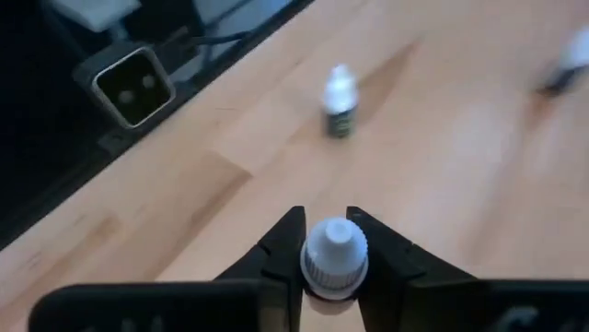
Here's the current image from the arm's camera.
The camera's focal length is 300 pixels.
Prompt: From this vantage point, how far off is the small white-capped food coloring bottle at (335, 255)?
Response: 71 mm.

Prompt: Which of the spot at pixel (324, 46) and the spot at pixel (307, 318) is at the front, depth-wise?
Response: The spot at pixel (307, 318), by the look of it.

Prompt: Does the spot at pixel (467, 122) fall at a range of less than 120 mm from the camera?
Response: nope

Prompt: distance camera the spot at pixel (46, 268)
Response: It's roughly 168 mm from the lens.

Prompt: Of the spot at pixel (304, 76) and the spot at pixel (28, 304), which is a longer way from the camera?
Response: The more distant is the spot at pixel (304, 76).

